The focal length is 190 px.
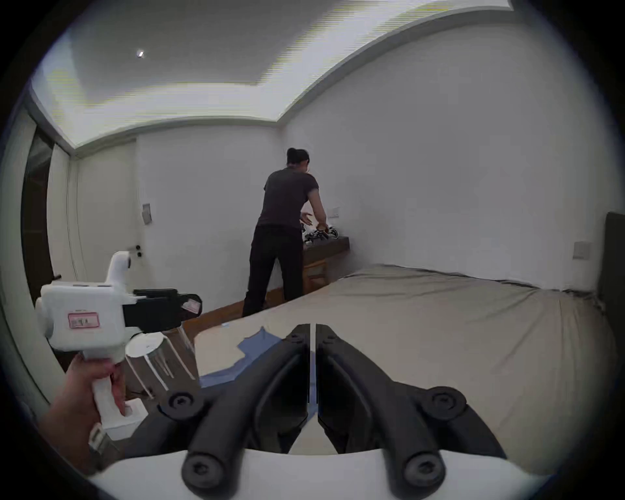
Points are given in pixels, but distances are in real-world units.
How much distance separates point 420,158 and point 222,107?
7.138 ft

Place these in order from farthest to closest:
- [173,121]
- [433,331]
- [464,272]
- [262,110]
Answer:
[262,110] → [173,121] → [464,272] → [433,331]

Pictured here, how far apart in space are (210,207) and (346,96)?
1811 millimetres

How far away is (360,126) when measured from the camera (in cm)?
135.6

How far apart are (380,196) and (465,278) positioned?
2.996 ft

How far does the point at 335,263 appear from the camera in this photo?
205.2 centimetres

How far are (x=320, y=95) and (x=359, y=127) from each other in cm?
73.9

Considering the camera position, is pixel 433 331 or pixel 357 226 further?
pixel 357 226

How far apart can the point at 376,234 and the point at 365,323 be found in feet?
3.114

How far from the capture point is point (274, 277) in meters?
2.259

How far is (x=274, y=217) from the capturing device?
1.142 meters

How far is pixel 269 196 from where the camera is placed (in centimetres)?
116.0

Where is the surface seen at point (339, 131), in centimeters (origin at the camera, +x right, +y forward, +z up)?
(26.0, 155.3, 116.0)

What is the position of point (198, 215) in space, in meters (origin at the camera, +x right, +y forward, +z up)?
(-1.225, 1.732, 0.372)

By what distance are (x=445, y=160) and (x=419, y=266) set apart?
2.622ft

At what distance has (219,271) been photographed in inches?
75.67

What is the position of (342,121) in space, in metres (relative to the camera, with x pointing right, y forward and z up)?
(0.291, 1.485, 1.241)

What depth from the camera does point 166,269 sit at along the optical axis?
154.1 centimetres

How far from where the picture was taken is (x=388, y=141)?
121.3 cm

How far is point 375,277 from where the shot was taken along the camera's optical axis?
4.214ft

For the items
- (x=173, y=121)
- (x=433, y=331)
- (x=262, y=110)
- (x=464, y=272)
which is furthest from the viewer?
(x=262, y=110)

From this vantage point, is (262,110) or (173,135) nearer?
(173,135)
